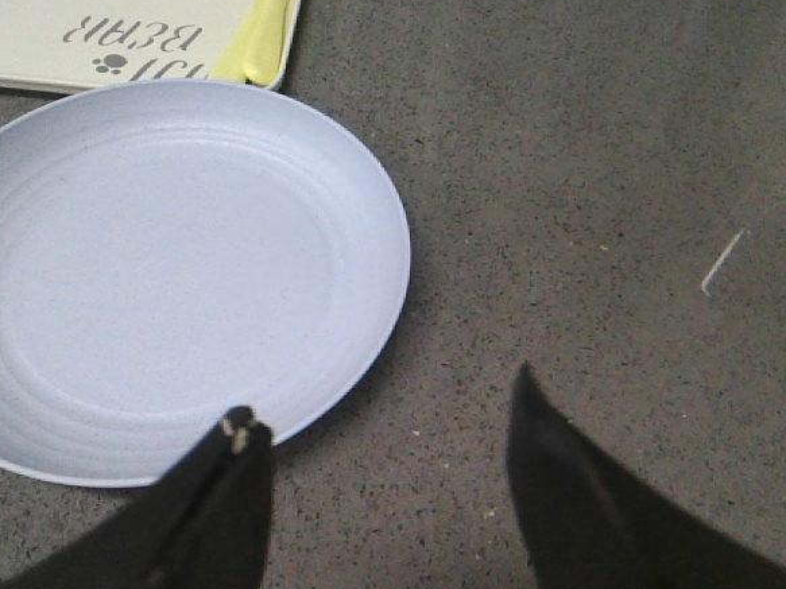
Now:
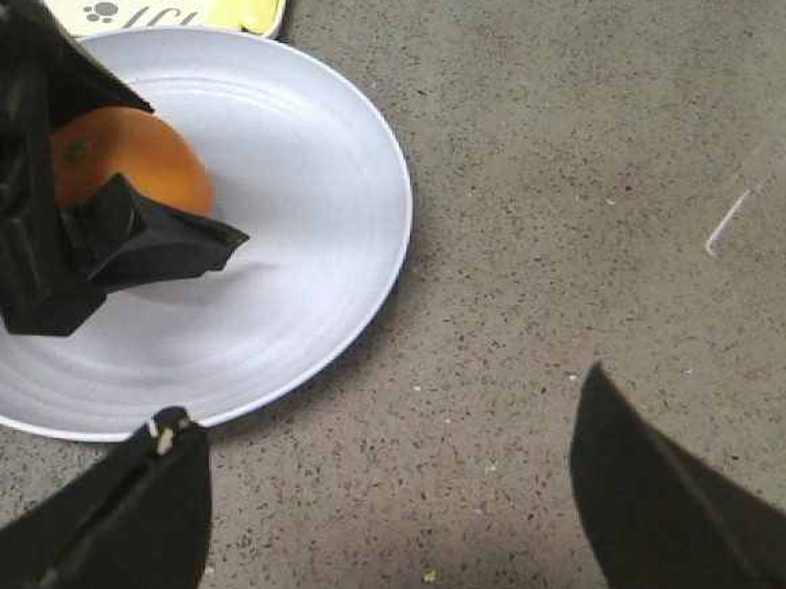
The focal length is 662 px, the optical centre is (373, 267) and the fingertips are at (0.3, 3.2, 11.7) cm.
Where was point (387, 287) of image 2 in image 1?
[387, 331]
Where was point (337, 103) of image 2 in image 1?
[337, 152]
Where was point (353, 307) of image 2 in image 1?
[353, 352]
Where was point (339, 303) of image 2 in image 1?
[339, 348]
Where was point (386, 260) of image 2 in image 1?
[385, 305]
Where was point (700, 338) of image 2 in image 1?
[694, 383]
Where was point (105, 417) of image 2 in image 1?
[109, 462]
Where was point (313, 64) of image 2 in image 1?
[313, 114]
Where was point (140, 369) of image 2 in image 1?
[143, 415]
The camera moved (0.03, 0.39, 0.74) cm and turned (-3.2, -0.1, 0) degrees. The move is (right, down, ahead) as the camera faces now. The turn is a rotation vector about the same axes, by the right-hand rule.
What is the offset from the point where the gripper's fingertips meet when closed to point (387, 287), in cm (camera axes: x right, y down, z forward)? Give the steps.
Same point in image 1: (387, 331)
Lens distortion: small
With the camera's turn undone = (387, 331) rotated by (3.2, 0.1, 0) degrees = (388, 294)
Parallax in y = 294 - 287 = 7 px, too small to triangulate
Depth by eye ≈ 27.2 cm
Right of the camera = (x - centre x) * depth / focal length = (387 - 373) * 27.2 / 662 = 0.6 cm
Down from the camera = (y - centre y) * depth / focal length = (287 - 267) * 27.2 / 662 = 0.8 cm
Offset = (right, down, depth) - fingertips = (0.6, 0.8, 27.2) - (0.3, 3.2, 11.7) = (0.3, -2.4, 15.5) cm
Between the fingers? no
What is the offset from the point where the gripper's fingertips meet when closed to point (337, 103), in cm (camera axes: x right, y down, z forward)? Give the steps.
Same point in image 1: (337, 152)
Lens distortion: small
With the camera's turn undone = (337, 152) rotated by (3.2, 0.1, 0) degrees = (338, 114)
Parallax in y = 114 - 103 = 11 px
Pixels from centre = 114 - 267 = -153 px
Depth = (focal length * move down - pixels from centre * move ahead) / parallax = (662 * 0.39 - (-153) * 0.74) / 11 = (258.18 - (-113.22)) / 11 = 371.4 / 11 = 33.8 cm
Right of the camera = (x - centre x) * depth / focal length = (337 - 373) * 33.8 / 662 = -1.8 cm
Down from the camera = (y - centre y) * depth / focal length = (103 - 267) * 33.8 / 662 = -8.4 cm
Offset = (right, down, depth) - fingertips = (-1.8, -8.4, 33.8) - (0.3, 3.2, 11.7) = (-2.1, -11.6, 22.1) cm
Between the fingers? no
